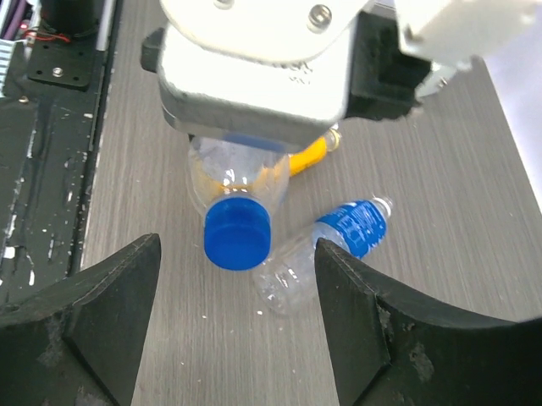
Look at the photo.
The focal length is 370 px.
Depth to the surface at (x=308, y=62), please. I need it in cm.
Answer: 7.9
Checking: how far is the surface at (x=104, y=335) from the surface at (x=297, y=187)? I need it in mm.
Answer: 411
